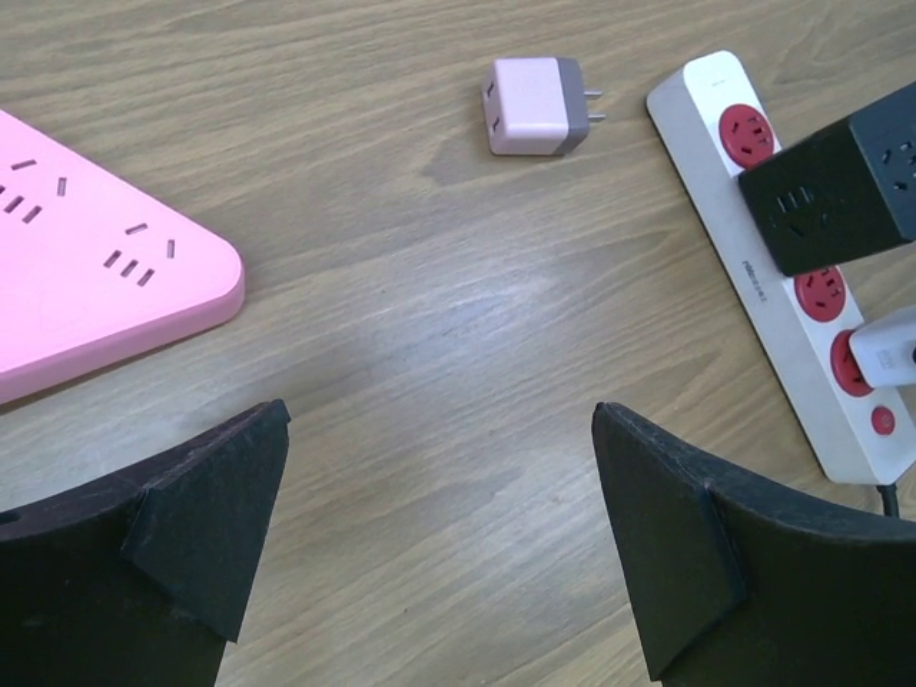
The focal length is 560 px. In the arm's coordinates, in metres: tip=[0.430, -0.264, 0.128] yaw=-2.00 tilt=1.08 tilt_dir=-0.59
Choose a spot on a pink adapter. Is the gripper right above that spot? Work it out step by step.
Pink adapter: at (109, 278)
Where the gripper would land: (381, 427)
Offset right in the image ≈ -0.103 m
Offset up in the image ≈ 0.050 m
Image right, in the arm's axes = (cos(yaw), sin(yaw)) = (cos(-2.00), sin(-2.00)) = (-0.416, -0.909)
Image up, in the arm's axes = (-sin(yaw), cos(yaw)) = (0.909, -0.416)
Move = offset right * image right + offset up * image up = -0.103 * (-0.416, -0.909) + 0.050 * (0.909, -0.416) = (0.088, 0.073) m
New position = tip + move = (0.430, -0.264) + (0.088, 0.073) = (0.518, -0.191) m
Length of the move = sqrt(0.088^2 + 0.073^2) = 0.114 m
Lined up (within 0.02 m)? 0.114 >= 0.02, so no
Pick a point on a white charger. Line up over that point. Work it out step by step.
White charger: at (536, 96)
Where the gripper would land: (381, 427)
Offset right in the image ≈ 0.065 m
Offset up in the image ≈ 0.154 m
Image right, in the arm's axes = (cos(yaw), sin(yaw)) = (cos(-2.00), sin(-2.00)) = (-0.416, -0.909)
Image up, in the arm's axes = (-sin(yaw), cos(yaw)) = (0.909, -0.416)
Move = offset right * image right + offset up * image up = 0.065 * (-0.416, -0.909) + 0.154 * (0.909, -0.416) = (0.113, -0.123) m
New position = tip + move = (0.430, -0.264) + (0.113, -0.123) = (0.543, -0.387) m
Length of the move = sqrt(0.113^2 + (-0.123)^2) = 0.167 m
Lined up before the move (within 0.02 m)? 0.167 >= 0.02, so no
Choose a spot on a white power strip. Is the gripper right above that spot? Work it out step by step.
White power strip: at (860, 432)
Where the gripper would land: (381, 427)
Offset right in the image ≈ 0.250 m
Offset up in the image ≈ -0.004 m
Image right, in the arm's axes = (cos(yaw), sin(yaw)) = (cos(-2.00), sin(-2.00)) = (-0.416, -0.909)
Image up, in the arm's axes = (-sin(yaw), cos(yaw)) = (0.909, -0.416)
Move = offset right * image right + offset up * image up = 0.250 * (-0.416, -0.909) + (-0.004) * (0.909, -0.416) = (-0.108, -0.226) m
New position = tip + move = (0.430, -0.264) + (-0.108, -0.226) = (0.322, -0.490) m
Length of the move = sqrt((-0.108)^2 + (-0.226)^2) = 0.250 m
Lined up (within 0.02 m)? 0.250 >= 0.02, so no
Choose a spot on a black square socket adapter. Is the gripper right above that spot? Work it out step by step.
Black square socket adapter: at (832, 201)
Where the gripper would land: (381, 427)
Offset right in the image ≈ 0.182 m
Offset up in the image ≈ 0.094 m
Image right, in the arm's axes = (cos(yaw), sin(yaw)) = (cos(-2.00), sin(-2.00)) = (-0.416, -0.909)
Image up, in the arm's axes = (-sin(yaw), cos(yaw)) = (0.909, -0.416)
Move = offset right * image right + offset up * image up = 0.182 * (-0.416, -0.909) + 0.094 * (0.909, -0.416) = (0.010, -0.205) m
New position = tip + move = (0.430, -0.264) + (0.010, -0.205) = (0.440, -0.469) m
Length of the move = sqrt(0.010^2 + (-0.205)^2) = 0.205 m
Lined up (within 0.02 m)? 0.205 >= 0.02, so no
